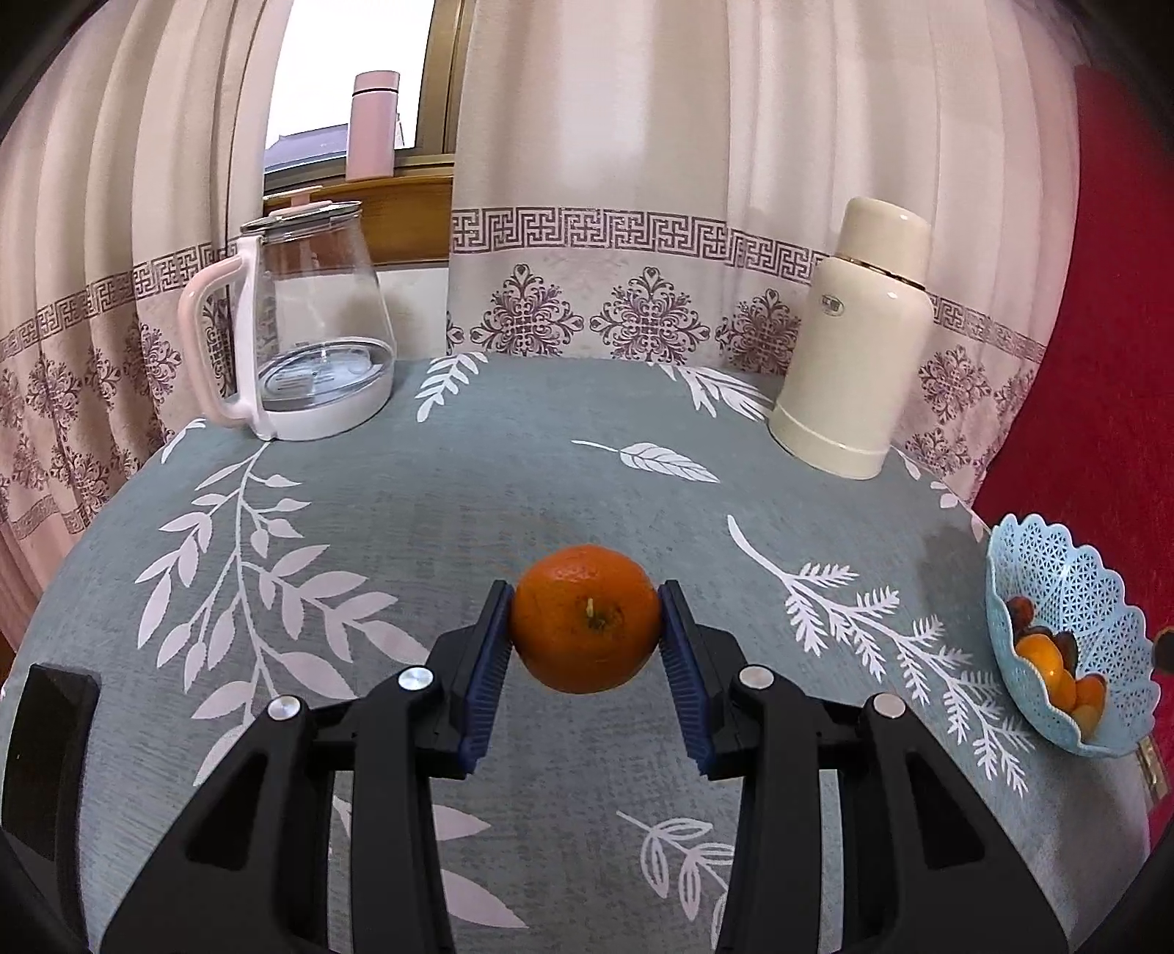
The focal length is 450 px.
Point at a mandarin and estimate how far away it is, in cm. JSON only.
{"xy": [585, 614], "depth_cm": 10.0}
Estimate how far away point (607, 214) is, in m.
0.460
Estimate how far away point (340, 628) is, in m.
0.188
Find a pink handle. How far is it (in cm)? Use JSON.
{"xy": [226, 269], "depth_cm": 22.3}
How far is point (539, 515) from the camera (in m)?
0.274
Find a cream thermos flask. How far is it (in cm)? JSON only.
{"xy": [866, 326], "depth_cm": 29.8}
